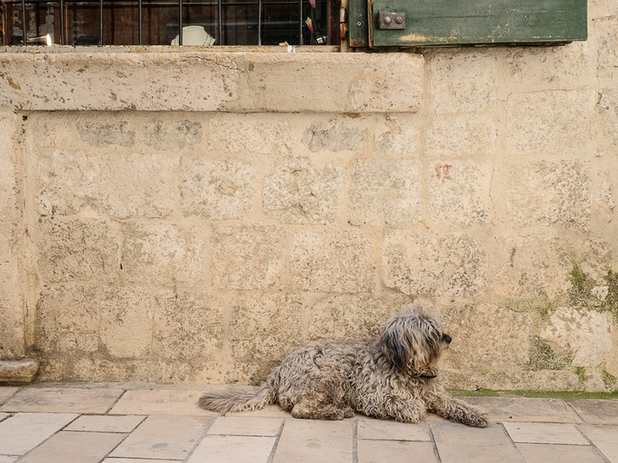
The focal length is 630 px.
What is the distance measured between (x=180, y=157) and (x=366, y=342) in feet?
5.23

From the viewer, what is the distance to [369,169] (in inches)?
151

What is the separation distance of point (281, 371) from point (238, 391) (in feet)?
0.97

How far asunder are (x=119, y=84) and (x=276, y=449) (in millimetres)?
2296

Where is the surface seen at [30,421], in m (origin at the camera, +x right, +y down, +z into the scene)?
(-1.49, 1.02, 3.38)

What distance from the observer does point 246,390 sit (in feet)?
12.2

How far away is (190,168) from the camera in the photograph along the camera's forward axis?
3.89 m

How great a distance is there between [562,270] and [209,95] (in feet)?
7.74

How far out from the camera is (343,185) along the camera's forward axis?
3.84 meters

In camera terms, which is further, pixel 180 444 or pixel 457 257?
pixel 457 257

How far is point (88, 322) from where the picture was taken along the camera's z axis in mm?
3989

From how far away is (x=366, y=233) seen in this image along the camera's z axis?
152 inches

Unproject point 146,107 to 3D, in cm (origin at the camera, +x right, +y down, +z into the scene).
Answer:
(-98, -75, 381)

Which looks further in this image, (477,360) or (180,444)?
(477,360)

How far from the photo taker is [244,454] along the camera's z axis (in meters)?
2.96

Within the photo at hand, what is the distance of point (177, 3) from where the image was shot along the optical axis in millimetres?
4114

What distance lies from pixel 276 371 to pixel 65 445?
120cm

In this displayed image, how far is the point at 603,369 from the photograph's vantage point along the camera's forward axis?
12.6 feet

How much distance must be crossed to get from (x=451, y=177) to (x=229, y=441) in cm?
198

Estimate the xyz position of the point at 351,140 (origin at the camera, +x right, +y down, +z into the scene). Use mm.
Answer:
(254, -547, 3816)
